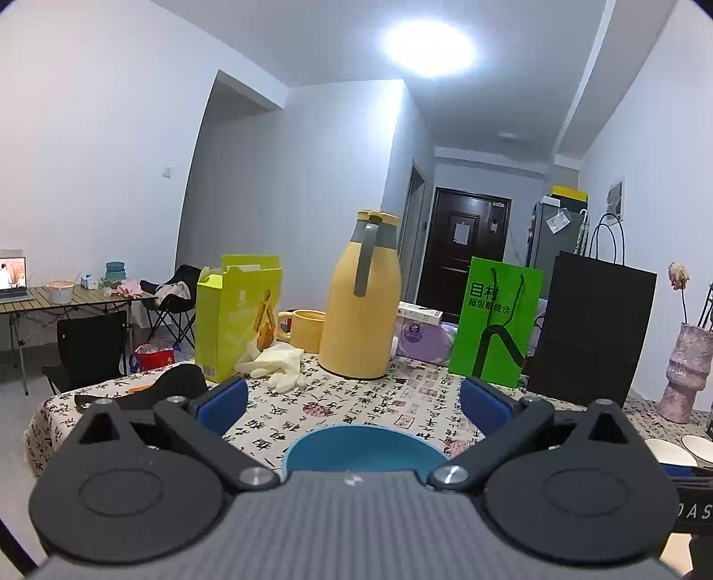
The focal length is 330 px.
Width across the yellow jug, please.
0.138m
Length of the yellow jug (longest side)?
0.324m
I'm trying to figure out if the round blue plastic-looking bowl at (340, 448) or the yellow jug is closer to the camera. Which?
the round blue plastic-looking bowl
